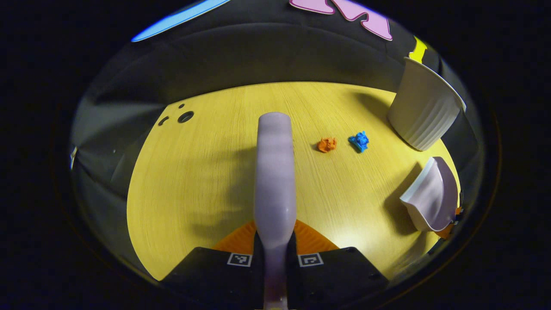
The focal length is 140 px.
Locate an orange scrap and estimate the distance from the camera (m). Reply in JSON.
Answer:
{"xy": [327, 145], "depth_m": 0.226}

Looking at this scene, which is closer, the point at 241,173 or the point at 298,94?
the point at 241,173

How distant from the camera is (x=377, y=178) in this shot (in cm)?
19.8

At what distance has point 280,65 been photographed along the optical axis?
12.78 inches

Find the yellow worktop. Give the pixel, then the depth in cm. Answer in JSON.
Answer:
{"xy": [193, 185], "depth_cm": 20.0}

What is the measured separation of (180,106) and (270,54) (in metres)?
0.34

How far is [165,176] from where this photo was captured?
0.21m

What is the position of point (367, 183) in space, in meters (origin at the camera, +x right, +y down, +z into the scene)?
(0.160, 0.050, 0.195)

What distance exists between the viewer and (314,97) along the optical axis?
34.3cm

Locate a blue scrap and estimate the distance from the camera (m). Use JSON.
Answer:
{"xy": [359, 141], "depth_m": 0.231}

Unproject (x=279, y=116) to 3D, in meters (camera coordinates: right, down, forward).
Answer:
(0.005, -0.050, 0.143)

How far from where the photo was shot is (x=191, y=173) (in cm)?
21.3

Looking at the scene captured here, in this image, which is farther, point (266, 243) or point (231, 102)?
point (231, 102)

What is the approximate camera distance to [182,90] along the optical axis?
329 mm

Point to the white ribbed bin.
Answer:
(424, 107)

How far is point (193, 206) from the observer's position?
179 millimetres

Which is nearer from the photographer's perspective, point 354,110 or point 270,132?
point 270,132

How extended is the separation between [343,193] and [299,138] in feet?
0.44

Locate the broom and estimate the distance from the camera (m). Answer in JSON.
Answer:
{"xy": [275, 172], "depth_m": 0.116}

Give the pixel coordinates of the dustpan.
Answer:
[433, 196]

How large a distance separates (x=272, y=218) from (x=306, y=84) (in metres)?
0.46

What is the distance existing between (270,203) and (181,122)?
35.7 cm

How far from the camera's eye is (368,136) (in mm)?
257
